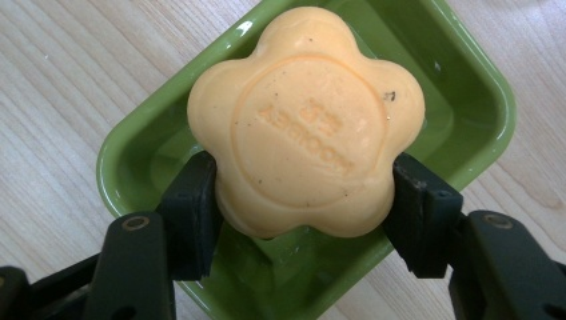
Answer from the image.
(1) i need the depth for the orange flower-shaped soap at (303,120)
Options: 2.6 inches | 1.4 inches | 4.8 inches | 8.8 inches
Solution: 2.6 inches
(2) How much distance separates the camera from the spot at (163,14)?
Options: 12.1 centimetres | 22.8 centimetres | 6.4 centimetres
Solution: 12.1 centimetres
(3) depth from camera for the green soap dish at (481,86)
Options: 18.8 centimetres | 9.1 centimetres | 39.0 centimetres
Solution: 9.1 centimetres
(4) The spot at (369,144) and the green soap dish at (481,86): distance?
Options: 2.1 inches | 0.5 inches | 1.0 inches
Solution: 2.1 inches
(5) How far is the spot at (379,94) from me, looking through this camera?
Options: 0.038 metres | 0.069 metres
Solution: 0.069 metres
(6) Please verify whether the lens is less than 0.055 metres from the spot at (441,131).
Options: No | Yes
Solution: No
